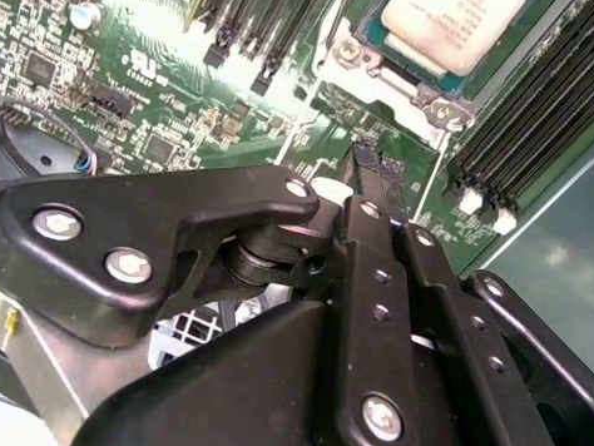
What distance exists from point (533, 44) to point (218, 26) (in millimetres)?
124

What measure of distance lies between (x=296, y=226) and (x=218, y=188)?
0.020m

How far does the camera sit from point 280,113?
218mm

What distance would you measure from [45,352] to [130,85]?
0.563 feet

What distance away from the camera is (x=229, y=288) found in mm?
108

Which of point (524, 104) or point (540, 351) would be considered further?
point (524, 104)

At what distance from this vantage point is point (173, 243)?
0.081 m

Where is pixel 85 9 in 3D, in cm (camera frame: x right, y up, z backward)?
(-8.2, 8.3, -19.5)

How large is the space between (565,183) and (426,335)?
15.9 centimetres

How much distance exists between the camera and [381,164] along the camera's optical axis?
158mm

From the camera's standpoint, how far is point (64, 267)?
0.067 meters

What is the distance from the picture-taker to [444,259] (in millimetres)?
121

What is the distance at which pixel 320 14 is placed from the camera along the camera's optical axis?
0.629ft

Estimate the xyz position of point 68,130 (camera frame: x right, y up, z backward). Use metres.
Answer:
(-0.096, 0.039, -0.214)

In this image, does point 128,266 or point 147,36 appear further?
point 147,36

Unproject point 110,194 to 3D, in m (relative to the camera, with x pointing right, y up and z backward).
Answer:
(-0.031, 0.005, -0.084)

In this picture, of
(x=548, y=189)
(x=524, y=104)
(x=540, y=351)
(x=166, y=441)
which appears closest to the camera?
(x=166, y=441)

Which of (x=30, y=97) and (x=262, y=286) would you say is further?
(x=30, y=97)

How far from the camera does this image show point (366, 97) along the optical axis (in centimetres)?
19.8

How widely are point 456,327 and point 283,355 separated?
3.4 cm

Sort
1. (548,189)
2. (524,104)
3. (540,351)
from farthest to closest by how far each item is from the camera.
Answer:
(548,189), (524,104), (540,351)

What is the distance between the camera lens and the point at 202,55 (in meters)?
0.191
